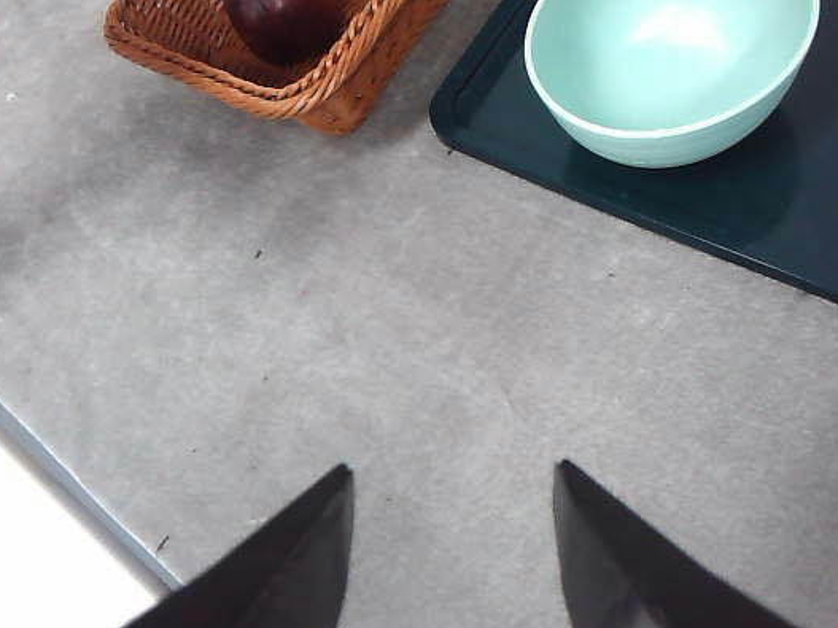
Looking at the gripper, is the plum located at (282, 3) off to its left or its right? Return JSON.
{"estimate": "left"}

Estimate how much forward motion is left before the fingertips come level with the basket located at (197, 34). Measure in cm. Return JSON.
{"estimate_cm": 39.8}

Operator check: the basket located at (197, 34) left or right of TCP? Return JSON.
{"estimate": "left"}

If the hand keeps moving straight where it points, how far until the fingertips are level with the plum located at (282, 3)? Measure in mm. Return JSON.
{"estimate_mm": 337}

